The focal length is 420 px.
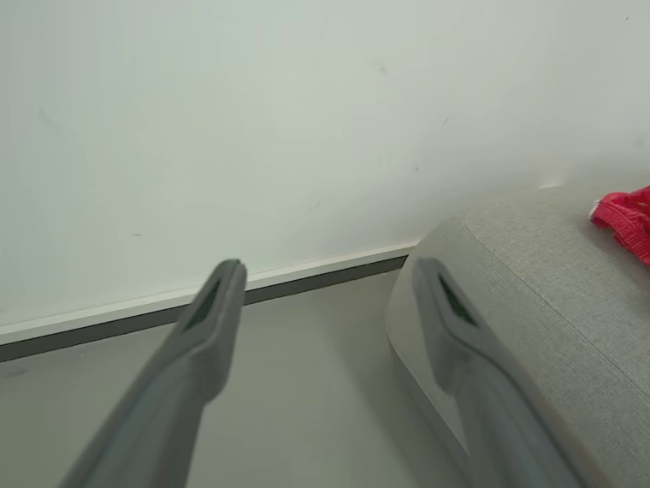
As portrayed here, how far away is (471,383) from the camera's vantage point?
7.7 cm

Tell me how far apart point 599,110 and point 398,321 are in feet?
2.341

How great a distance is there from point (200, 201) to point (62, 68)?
0.237m

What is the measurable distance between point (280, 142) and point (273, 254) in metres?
0.217

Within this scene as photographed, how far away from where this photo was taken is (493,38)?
25.91 inches

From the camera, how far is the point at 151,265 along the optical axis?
2.098 feet

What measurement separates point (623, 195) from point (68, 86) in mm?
633

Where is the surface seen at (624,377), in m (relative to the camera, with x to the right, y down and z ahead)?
(0.270, 0.121, 0.372)

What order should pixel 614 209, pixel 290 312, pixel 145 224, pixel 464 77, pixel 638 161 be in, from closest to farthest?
pixel 614 209, pixel 145 224, pixel 464 77, pixel 290 312, pixel 638 161

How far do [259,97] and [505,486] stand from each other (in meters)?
0.550

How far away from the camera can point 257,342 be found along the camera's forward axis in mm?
726

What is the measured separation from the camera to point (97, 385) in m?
0.617

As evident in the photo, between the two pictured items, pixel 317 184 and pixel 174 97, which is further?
pixel 317 184

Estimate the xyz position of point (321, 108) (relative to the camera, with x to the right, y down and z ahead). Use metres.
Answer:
(-0.005, -0.197, 0.601)

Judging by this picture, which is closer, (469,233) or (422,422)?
(469,233)

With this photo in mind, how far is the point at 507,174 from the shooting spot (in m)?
0.905

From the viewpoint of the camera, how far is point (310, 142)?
24.77 inches

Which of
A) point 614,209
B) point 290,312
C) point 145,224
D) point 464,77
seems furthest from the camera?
point 290,312

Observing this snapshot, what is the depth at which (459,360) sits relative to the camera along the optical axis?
8.2cm

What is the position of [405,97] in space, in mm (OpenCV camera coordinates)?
(128, -232, 655)

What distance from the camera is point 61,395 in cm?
59.6

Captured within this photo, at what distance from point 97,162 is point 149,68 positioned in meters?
0.134
